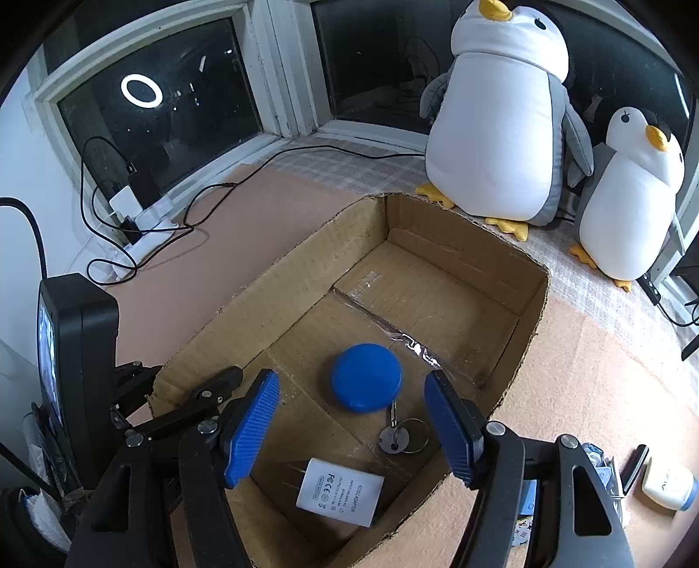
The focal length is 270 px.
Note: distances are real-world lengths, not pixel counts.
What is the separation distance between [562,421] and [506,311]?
11.0cm

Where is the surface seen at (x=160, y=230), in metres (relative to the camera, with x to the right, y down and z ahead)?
(-0.291, -0.113, 0.328)

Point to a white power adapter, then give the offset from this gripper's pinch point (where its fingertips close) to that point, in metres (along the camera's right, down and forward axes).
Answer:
[340, 491], offset (-0.007, 0.074, 0.001)

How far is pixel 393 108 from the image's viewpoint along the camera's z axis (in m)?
0.392

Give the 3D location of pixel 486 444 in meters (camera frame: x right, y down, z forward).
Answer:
(0.042, 0.044, 0.068)

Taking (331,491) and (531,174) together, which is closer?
(331,491)

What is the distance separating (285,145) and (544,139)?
0.482 meters

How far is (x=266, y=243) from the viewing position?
30.5cm

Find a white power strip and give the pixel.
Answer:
(146, 242)

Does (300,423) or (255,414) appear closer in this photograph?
(255,414)

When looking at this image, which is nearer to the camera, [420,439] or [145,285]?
[420,439]

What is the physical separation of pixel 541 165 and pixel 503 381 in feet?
0.726

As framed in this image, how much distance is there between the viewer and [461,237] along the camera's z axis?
0.681 feet

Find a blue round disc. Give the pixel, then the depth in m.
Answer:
(365, 378), 0.183 m

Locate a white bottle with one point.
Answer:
(668, 483)

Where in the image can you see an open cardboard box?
(530, 315)

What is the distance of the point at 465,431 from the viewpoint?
0.235ft

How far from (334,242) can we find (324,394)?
0.124m

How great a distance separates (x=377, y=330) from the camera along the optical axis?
218 millimetres

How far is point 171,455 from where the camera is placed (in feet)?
0.199

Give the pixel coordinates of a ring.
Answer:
(396, 428)

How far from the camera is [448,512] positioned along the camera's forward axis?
13.5cm

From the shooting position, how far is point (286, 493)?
15.2cm
